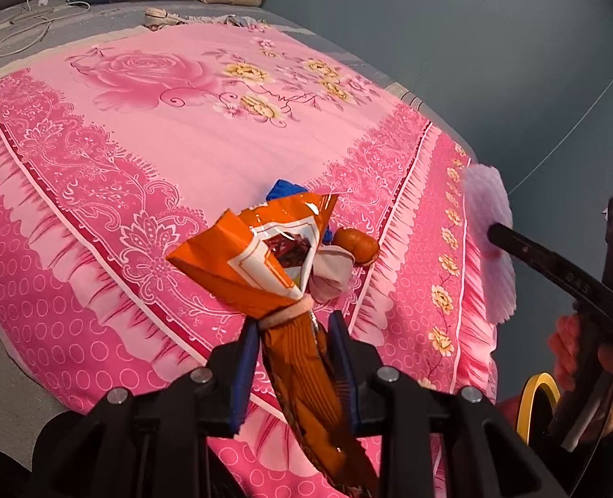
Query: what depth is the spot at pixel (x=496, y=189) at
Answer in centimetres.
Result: approximately 19.2 centimeters
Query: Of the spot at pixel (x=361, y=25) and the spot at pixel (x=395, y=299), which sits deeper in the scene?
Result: the spot at pixel (x=361, y=25)
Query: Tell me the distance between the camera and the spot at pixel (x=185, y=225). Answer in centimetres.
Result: approximately 27.2 centimeters
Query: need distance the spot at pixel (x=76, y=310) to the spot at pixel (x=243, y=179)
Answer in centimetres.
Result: approximately 25.4 centimeters
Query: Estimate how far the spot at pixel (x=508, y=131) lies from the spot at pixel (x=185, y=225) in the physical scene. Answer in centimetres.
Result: approximately 179.9 centimeters
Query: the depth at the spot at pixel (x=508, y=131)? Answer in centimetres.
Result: approximately 126.0 centimeters
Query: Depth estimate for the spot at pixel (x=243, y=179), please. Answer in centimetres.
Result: approximately 35.2 centimeters
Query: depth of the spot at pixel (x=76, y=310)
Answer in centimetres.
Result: approximately 16.2 centimeters
